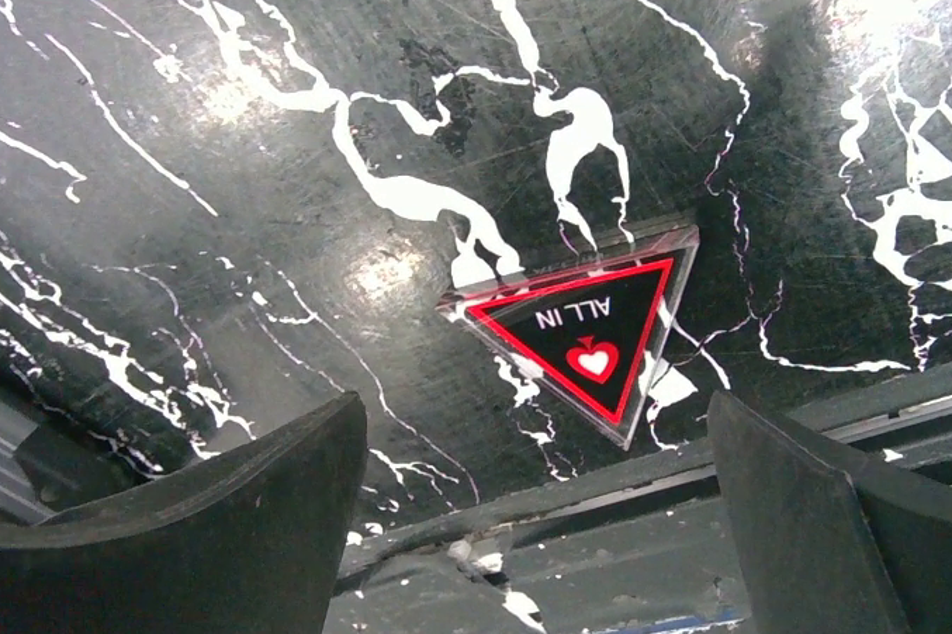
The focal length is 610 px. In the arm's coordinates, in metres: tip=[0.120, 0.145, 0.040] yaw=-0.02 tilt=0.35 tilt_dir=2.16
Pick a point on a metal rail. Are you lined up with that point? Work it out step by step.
Metal rail: pixel (935, 390)
Where the gripper would land: (557, 349)
Offset right in the picture ~ 0.103 m
Offset up in the picture ~ -0.007 m
Picture right, in the arm's axes = (cos(yaw), sin(yaw)) = (cos(-0.02), sin(-0.02)) = (1.000, -0.020)
Picture up, in the arm's axes = (-sin(yaw), cos(yaw)) = (0.020, 1.000)
Move = offset right * picture right + offset up * picture up = 0.103 * (1.000, -0.020) + (-0.007) * (0.020, 1.000) = (0.103, -0.009) m
New position = tip + move = (0.120, 0.145) + (0.103, -0.009) = (0.223, 0.136) m
Distance to move = sqrt(0.103**2 + (-0.009)**2) = 0.103 m
Lined up (within 0.02 m)? 0.103 >= 0.02, so no
